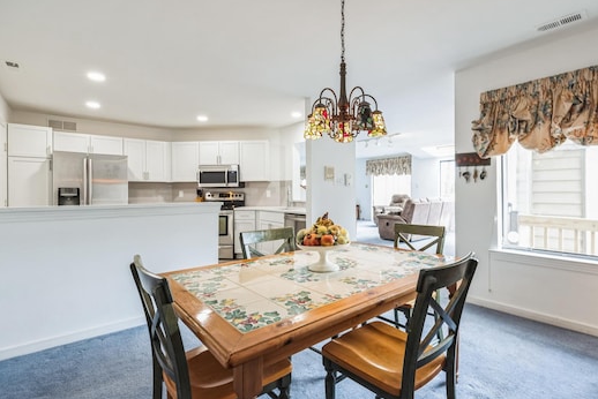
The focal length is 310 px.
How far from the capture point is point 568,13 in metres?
2.15

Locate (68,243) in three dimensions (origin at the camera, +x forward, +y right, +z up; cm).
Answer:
(256, -183, -36)

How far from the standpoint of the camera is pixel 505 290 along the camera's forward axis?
9.50 feet

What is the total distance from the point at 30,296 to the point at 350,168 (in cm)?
366

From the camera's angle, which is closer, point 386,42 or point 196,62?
point 386,42

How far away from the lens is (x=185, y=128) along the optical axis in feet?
20.1

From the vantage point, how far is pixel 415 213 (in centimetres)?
696

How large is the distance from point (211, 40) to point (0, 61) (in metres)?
2.18

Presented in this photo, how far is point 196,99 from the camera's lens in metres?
4.32

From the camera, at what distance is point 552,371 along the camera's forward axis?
191cm

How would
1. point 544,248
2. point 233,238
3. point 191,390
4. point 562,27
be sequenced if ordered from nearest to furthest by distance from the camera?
point 191,390 < point 562,27 < point 544,248 < point 233,238

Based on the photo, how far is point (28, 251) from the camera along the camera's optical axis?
242 cm

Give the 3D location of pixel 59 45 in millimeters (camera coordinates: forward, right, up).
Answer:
(2810, -2070, 1335)

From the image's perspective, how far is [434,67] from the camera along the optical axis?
317 cm

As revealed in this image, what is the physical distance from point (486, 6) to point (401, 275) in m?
1.95

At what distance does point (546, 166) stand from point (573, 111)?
0.70 meters

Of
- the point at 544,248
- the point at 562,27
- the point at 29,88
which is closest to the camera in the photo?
the point at 562,27

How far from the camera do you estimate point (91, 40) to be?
2.72m

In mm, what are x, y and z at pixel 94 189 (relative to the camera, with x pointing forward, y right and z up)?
(4947, -3152, 146)

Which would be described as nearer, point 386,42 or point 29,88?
point 386,42

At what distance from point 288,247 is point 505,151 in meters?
2.21

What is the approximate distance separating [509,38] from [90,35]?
3464 millimetres

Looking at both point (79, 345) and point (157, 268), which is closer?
point (79, 345)
